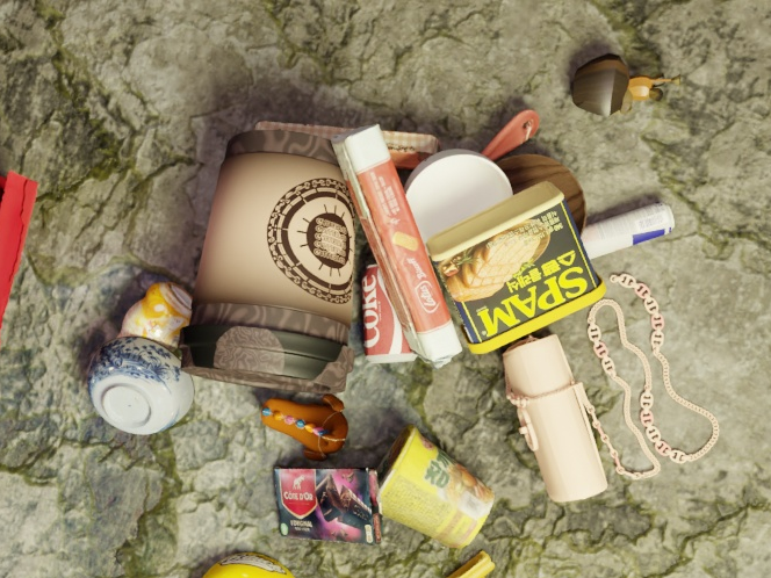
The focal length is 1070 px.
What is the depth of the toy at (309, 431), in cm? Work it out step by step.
Edge pixels: (262, 421), (347, 421)
Real span ≈ 8.5 cm
Span in the image = 347 - 262 = 85 px
Distance = focal length × real span / span in the image = 1070 × 8.5 / 85 = 107.0 cm
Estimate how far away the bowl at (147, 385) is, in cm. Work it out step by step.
Edge pixels: (87, 386), (193, 387)
Real span ≈ 10.8 cm
Span in the image = √((193 - 87)² + (387 - 386)²) = 106 px
Distance = focal length × real span / span in the image = 1070 × 10.8 / 106 = 109.0 cm
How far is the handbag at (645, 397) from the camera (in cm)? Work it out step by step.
Edge pixels: (609, 276), (702, 458)
Real span ≈ 19.4 cm
Span in the image = √((702 - 609)² + (458 - 276)²) = 204 px
Distance = focal length × real span / span in the image = 1070 × 19.4 / 204 = 101.8 cm
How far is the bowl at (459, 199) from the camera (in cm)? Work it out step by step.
Edge pixels: (416, 225), (507, 176)
Real span ≈ 9.9 cm
Span in the image = √((507 - 416)² + (225 - 176)²) = 103 px
Distance = focal length × real span / span in the image = 1070 × 9.9 / 103 = 102.8 cm
